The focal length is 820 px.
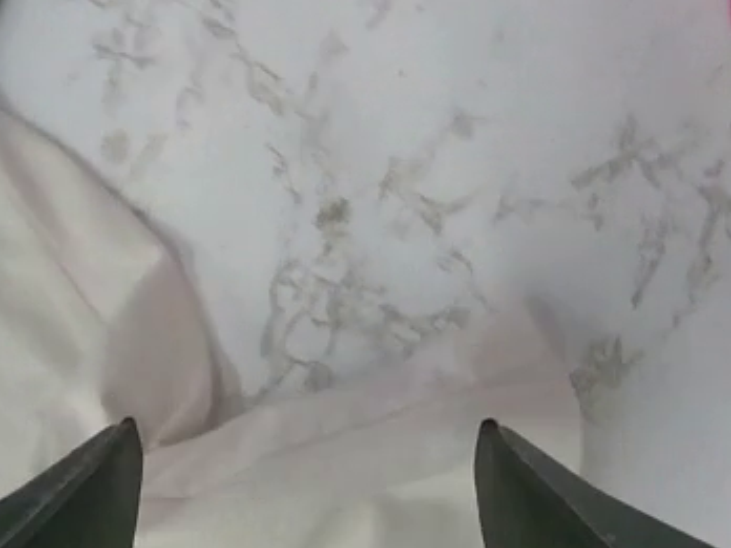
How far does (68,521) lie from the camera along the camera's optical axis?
103 millimetres

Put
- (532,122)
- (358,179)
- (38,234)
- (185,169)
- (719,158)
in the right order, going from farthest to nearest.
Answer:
(38,234)
(185,169)
(358,179)
(532,122)
(719,158)

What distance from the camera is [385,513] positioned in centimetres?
24.4

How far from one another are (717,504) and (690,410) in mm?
26

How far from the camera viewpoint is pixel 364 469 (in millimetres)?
241

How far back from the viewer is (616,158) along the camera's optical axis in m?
0.238

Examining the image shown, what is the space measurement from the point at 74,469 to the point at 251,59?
201 mm

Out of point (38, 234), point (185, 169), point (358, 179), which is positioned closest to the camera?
point (358, 179)

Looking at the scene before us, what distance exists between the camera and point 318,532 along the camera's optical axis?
24.8 cm

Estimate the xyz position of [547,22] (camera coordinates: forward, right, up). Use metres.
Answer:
(0.250, 0.053, 0.074)

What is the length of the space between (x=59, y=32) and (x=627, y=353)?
24.6cm

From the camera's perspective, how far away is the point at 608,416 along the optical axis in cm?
23.1

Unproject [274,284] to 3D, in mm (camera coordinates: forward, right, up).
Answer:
(276, -31, -4)

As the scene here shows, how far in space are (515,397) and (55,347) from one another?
0.181 metres

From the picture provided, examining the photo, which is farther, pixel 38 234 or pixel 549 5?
pixel 38 234

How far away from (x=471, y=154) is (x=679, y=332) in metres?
0.079

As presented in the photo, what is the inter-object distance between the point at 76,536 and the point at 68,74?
256mm

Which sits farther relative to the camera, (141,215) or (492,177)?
(141,215)

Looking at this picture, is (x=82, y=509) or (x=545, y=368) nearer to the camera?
(x=82, y=509)

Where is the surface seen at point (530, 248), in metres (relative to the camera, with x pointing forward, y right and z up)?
(0.245, 0.048, 0.007)

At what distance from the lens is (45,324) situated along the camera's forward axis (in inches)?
12.36

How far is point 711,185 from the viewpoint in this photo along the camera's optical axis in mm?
228

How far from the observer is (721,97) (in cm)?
22.9
